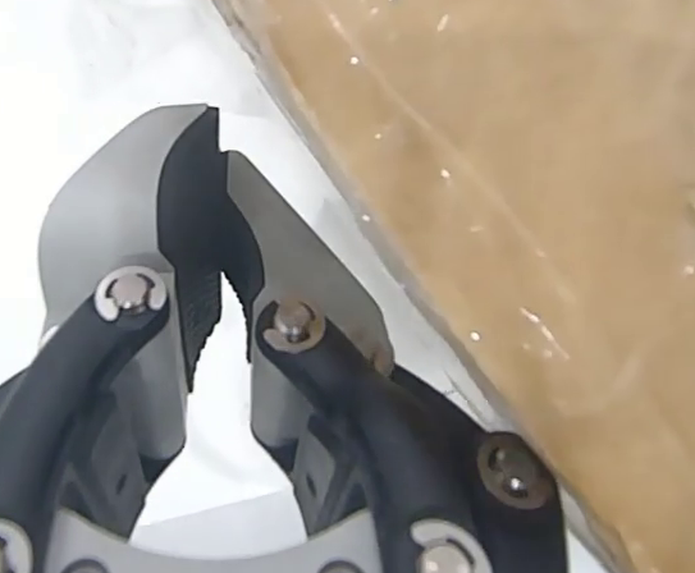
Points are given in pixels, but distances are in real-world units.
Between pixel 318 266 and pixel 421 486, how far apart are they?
4.0 cm

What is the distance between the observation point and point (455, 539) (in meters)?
0.072

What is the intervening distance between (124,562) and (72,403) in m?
0.021

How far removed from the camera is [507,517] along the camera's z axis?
8.2 cm

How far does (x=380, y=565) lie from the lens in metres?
0.071

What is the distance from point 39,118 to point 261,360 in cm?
18.9

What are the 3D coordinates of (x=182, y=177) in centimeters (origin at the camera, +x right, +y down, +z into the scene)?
(-2.9, -1.9, 10.6)

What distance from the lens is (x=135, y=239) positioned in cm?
9.6

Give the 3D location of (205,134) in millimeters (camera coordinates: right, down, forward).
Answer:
(-27, -29, 114)

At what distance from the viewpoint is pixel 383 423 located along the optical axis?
82 millimetres

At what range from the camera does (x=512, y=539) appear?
0.264 feet

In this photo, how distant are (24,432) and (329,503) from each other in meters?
0.040

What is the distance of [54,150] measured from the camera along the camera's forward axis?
225 millimetres

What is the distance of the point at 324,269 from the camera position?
10.5cm

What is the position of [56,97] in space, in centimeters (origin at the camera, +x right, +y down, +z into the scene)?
(-11.5, -7.4, 22.2)

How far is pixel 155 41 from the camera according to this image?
221mm
